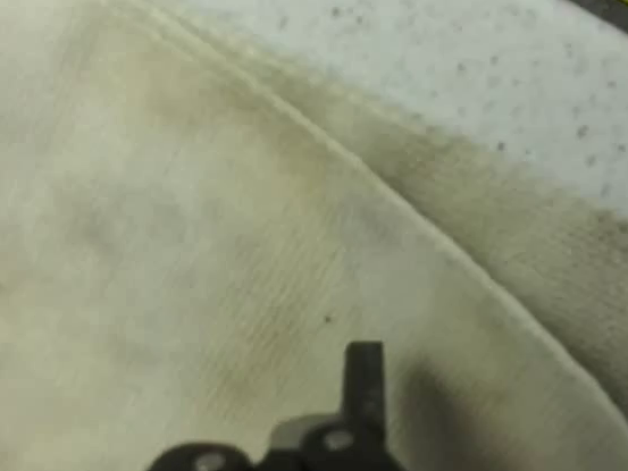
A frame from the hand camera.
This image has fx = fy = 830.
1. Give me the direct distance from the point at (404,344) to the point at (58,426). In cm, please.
about 9.5 centimeters
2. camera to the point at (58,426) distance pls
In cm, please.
about 21.5 centimeters
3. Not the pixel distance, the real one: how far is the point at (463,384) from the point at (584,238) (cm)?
about 4.0 centimeters
